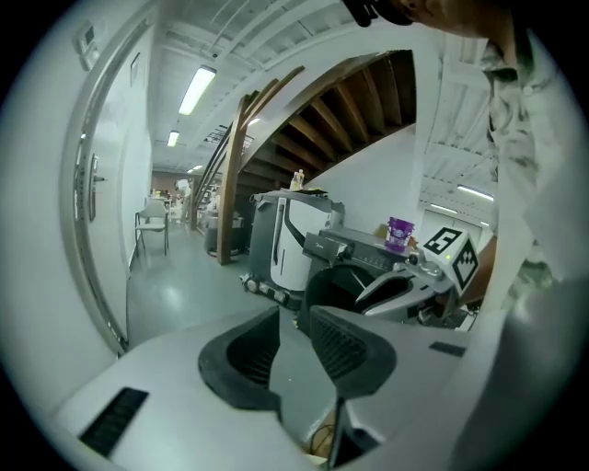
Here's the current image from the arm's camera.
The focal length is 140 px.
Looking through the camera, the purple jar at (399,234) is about 0.73 m away.
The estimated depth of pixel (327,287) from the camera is 0.86 m.
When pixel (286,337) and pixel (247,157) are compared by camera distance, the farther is pixel (247,157).
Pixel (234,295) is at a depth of 1.36 m.
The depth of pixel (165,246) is 1.77 m.
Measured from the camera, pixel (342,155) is 2.05 m away.
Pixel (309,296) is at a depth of 0.96 m.
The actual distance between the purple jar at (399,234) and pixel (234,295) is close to 1.57 m.
